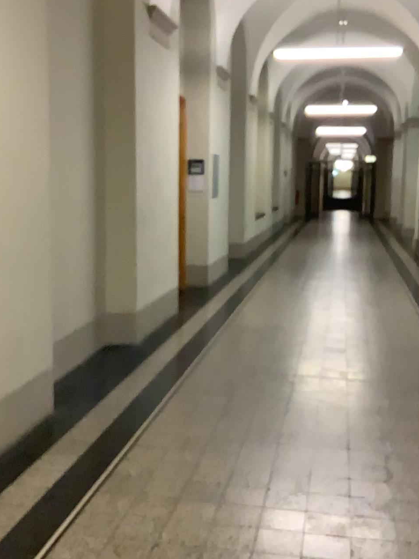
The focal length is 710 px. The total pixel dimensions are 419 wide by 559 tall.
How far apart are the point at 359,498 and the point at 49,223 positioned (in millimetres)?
2468

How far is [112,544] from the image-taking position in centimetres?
299

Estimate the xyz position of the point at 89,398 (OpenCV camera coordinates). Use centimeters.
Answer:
(-78, 77, 464)

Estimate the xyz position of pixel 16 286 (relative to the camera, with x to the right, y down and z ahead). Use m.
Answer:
(-1.10, 0.04, 4.07)

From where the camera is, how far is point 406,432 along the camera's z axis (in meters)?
4.29

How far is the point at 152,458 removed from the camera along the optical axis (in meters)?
3.85

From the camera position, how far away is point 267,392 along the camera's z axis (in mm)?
4971

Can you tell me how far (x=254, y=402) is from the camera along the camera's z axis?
4.78 m

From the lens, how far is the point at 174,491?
3.46 metres

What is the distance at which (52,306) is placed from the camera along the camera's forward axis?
183 inches

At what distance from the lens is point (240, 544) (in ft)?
9.80

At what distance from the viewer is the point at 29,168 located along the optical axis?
4.17 metres

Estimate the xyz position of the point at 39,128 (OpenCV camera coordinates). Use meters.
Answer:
(-1.02, -0.91, 4.28)
